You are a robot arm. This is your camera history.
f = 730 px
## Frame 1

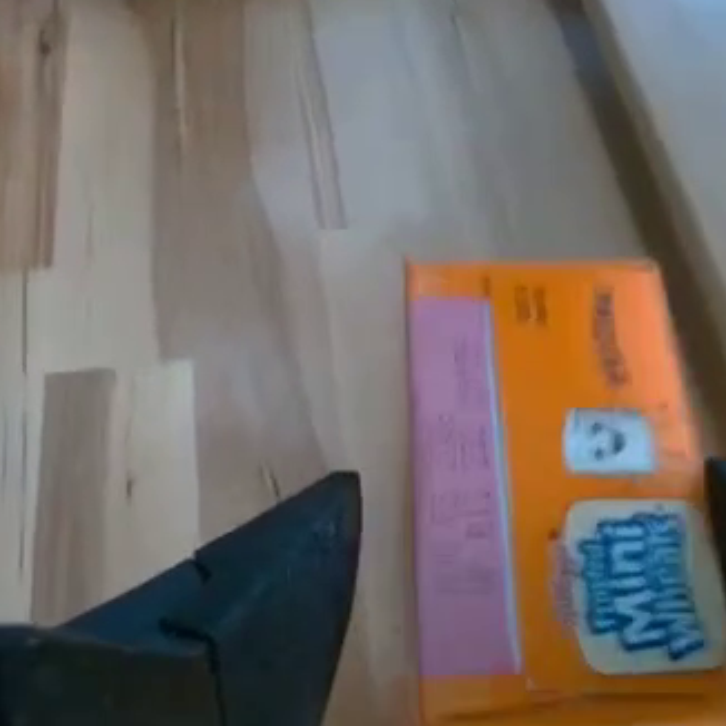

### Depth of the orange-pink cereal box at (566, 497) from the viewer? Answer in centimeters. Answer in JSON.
{"result_cm": 9.9}

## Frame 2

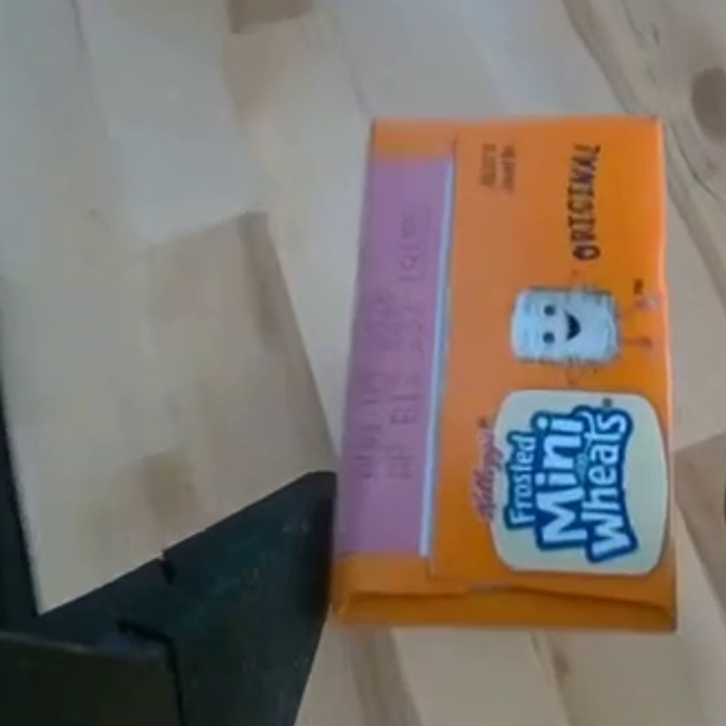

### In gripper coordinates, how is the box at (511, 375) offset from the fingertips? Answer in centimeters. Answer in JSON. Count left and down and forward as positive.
{"left_cm": 0.5, "down_cm": -2.1, "forward_cm": -0.9}

